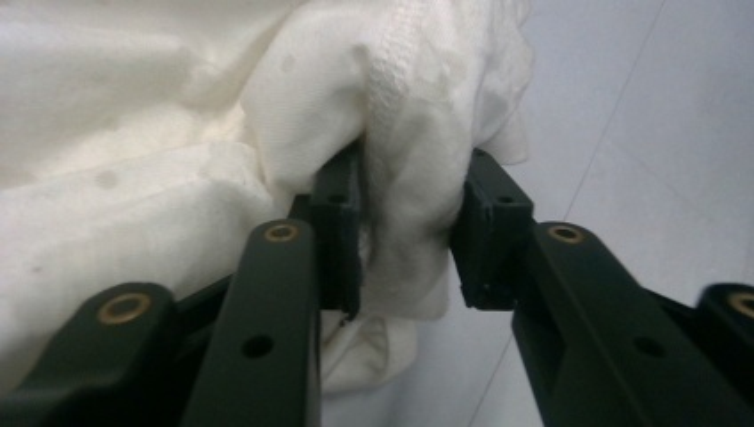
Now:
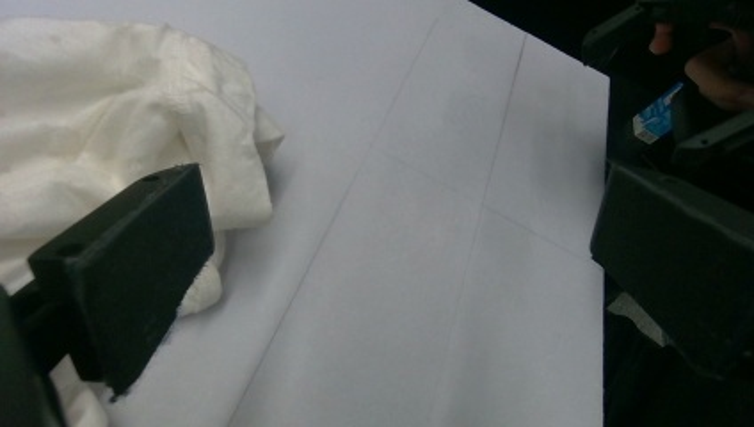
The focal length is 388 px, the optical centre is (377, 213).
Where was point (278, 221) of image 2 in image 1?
hidden
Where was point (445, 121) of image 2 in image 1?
[699, 109]
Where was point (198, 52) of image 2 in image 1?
out of view
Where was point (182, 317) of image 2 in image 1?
[340, 384]
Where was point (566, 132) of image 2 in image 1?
out of view
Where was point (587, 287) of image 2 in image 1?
out of view
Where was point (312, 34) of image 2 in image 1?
out of view
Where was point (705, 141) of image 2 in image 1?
out of view
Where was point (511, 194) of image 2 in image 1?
out of view
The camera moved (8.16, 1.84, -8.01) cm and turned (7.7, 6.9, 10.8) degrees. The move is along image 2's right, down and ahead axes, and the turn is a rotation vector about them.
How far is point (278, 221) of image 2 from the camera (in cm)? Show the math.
Match in image 1: hidden, so can't triangulate
Depth by eye: about 22.7 cm
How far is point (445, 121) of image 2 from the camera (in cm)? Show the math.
Match in image 1: (699, 109)
Lens distortion: small
Without the rotation = (699, 109) rotated by (-7.7, -6.9, -10.8) degrees = (601, 122)
Disparity in x = 601 - 445 = 156 px
Pixels from centre = 601 - 377 = 224 px
Depth = (focal length * move right - pixels from centre * move ahead) / disparity = (388 * 8.16 - 224 * (-8.01)) / 156 = (3166.08 - (-1794.24)) / 156 = 4960.32 / 156 = 31.8 cm
